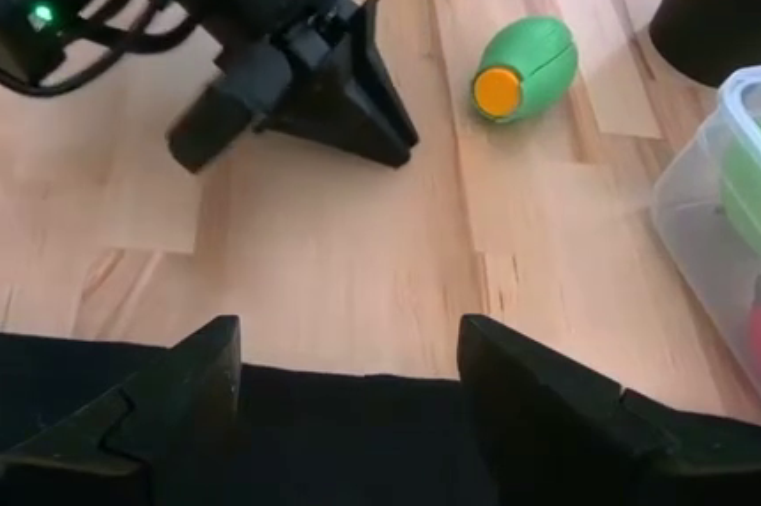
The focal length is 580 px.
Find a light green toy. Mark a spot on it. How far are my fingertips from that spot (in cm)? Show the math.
Where the fingertips would meet: at (361, 338), depth ≈ 10.9 cm
Light green toy: at (530, 61), depth ≈ 31.1 cm
Forward = object depth - fingertip depth = 31.1 - 10.9 = 20.2 cm
Right of the fingertips ≈ 11.1 cm
Down from the fingertips ≈ -11.6 cm
Distance = √(forward² + right² + down²) = √(20.2² + 11.1² + (-11.6)²) = 25.8 cm
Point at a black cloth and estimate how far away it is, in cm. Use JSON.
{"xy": [356, 467], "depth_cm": 21.9}
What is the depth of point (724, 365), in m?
0.277
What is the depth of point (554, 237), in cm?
30.2
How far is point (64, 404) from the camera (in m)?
0.209
